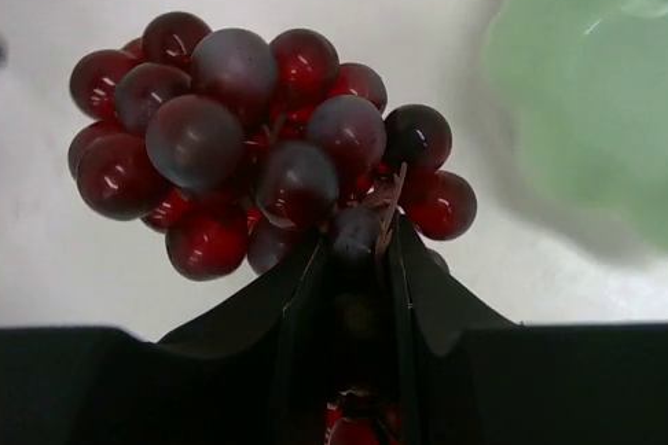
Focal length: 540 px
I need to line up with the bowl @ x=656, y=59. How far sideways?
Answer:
Right by 18.6 centimeters.
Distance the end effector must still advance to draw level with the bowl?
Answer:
19.4 centimeters.
